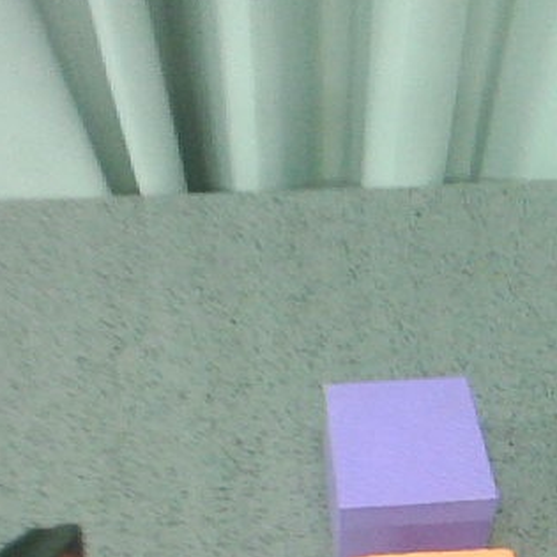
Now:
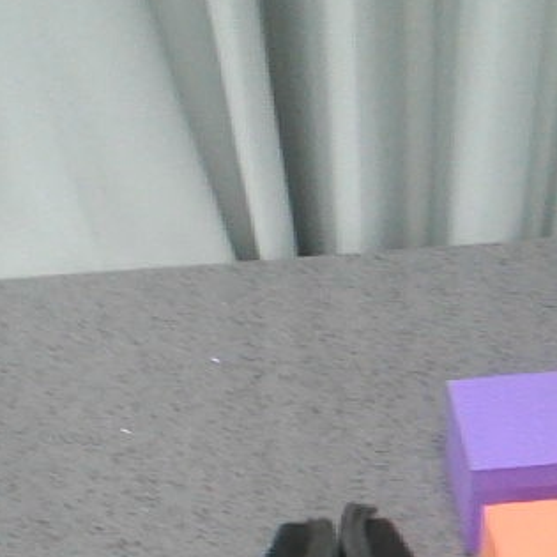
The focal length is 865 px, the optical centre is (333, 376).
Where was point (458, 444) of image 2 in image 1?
[330, 466]
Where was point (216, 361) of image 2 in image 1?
[70, 326]
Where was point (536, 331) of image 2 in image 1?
[446, 303]
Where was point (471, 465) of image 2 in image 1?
[340, 500]
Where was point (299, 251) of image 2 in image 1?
[187, 185]
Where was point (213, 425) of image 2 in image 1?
[57, 409]
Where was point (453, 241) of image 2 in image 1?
[367, 181]
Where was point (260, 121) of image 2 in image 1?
[129, 30]
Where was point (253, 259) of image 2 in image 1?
[131, 193]
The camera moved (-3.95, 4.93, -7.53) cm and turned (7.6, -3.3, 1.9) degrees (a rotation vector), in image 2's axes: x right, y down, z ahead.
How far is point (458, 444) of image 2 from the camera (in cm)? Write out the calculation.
Match in image 1: (330, 466)
Lens distortion: small
With the camera's turn undone = (330, 466) rotated by (-7.6, 3.3, -1.9) degrees = (385, 584)
Shift in y = 584 − 444 = 140 px
Pixels from centre = 584 − 376 = 208 px
Depth = (focal length × move down − pixels from centre × move ahead) ÷ shift = (865 × 4.93 − 208 × (-7.53)) ÷ 140 = (4264.45 − (-1566.24)) ÷ 140 = 5830.69 ÷ 140 = 41.6 cm
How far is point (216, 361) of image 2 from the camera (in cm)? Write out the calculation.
Match in image 1: (70, 326)
Lens distortion: small
With the camera's turn undone = (70, 326) rotated by (-7.6, 3.3, -1.9) degrees = (124, 449)
Shift in x = 124 − 216 = -92 px
Pixels from centre = 124 − 333 = -209 px
Depth = (focal length × move right − pixels from centre × move ahead) ÷ shift = (865 × (-3.95) − (-209) × (-7.53)) ÷ (-92) = (-3416.75 − 1573.77) ÷ (-92) = -4990.52 ÷ (-92) = 54.2 cm
